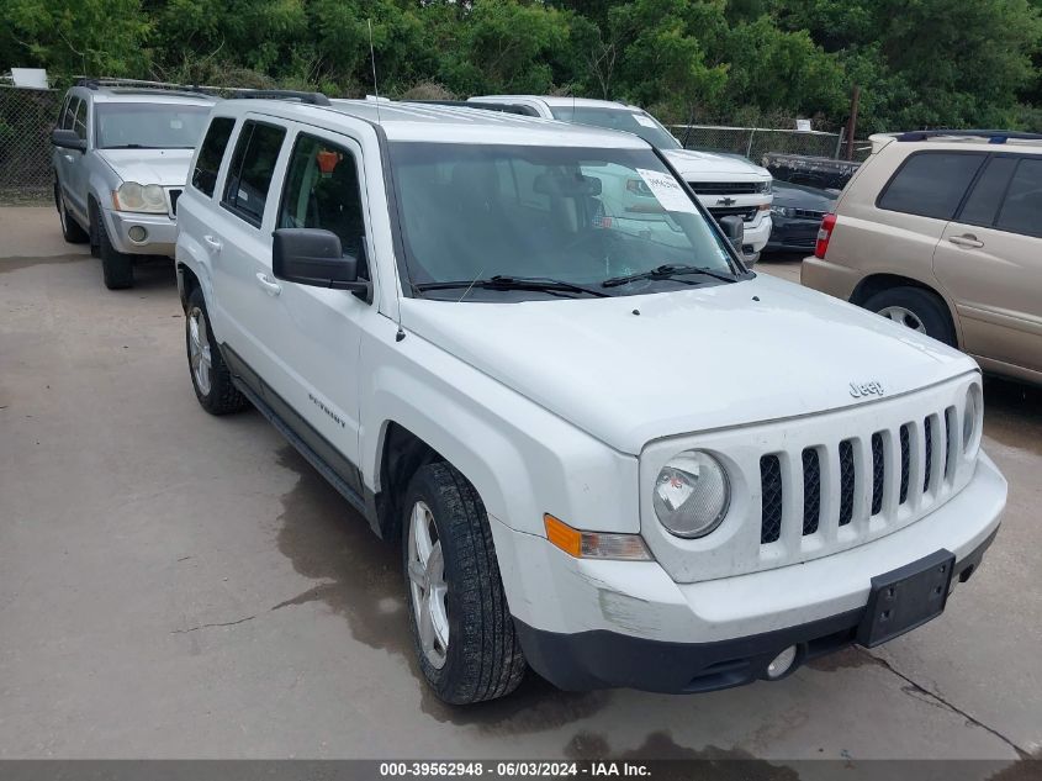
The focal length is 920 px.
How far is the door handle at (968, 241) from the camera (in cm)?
627.7
